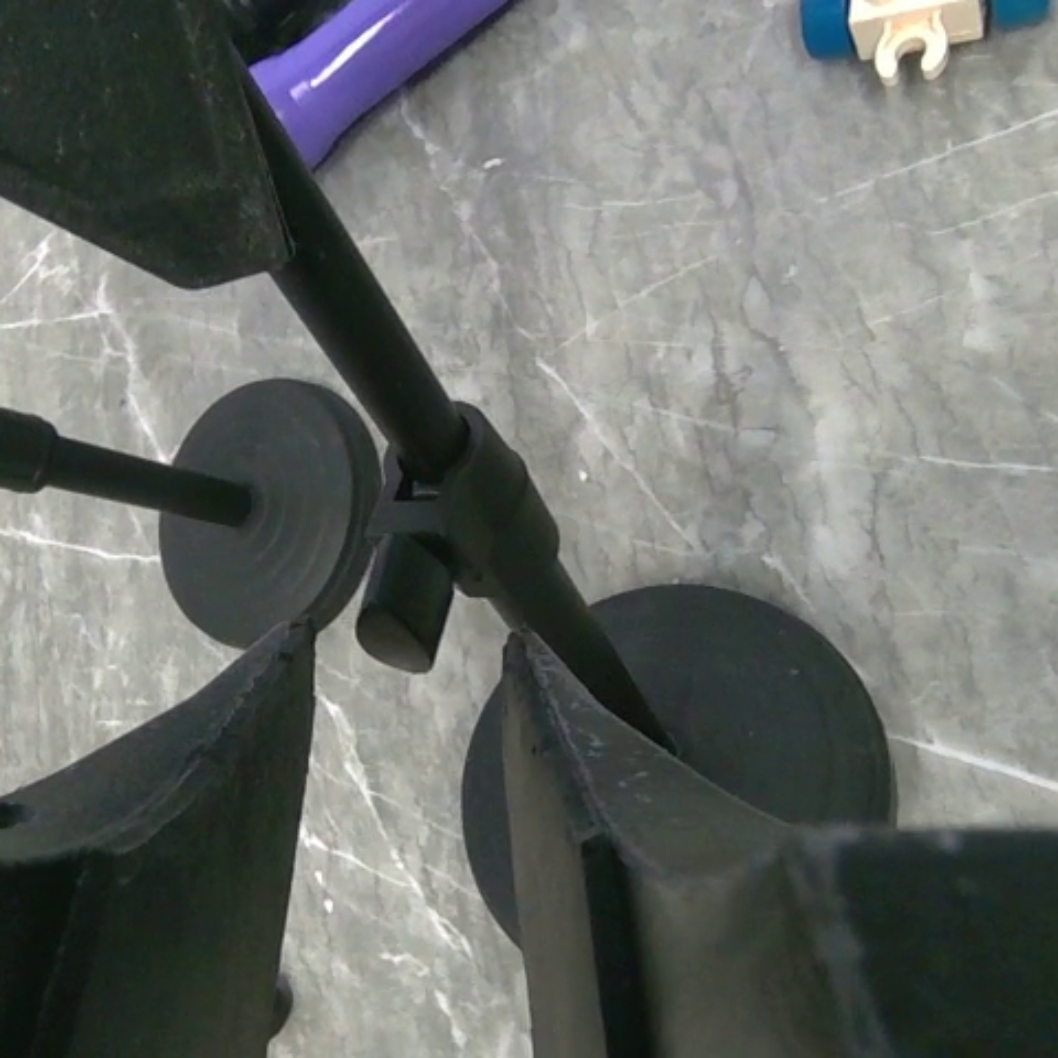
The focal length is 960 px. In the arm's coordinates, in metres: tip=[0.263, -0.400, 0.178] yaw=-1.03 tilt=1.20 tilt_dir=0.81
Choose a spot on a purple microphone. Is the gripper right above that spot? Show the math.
Purple microphone: at (329, 78)
Spot straight below the gripper: (408, 646)
Gap right in the image ≈ -0.131 m
Gap up in the image ≈ 0.240 m
Image right, in the arm's axes = (cos(yaw), sin(yaw)) = (cos(-1.03), sin(-1.03)) = (0.515, -0.857)
Image up, in the arm's axes = (-sin(yaw), cos(yaw)) = (0.857, 0.515)
Move = gap right × image right + gap up × image up = -0.131 × (0.515, -0.857) + 0.240 × (0.857, 0.515) = (0.138, 0.236) m
Target = tip + move = (0.263, -0.400) + (0.138, 0.236) = (0.401, -0.164) m
Length of the move = √(0.138² + 0.236²) = 0.273 m
Lined up (within 0.02 m)? 0.273 ≥ 0.02, so no
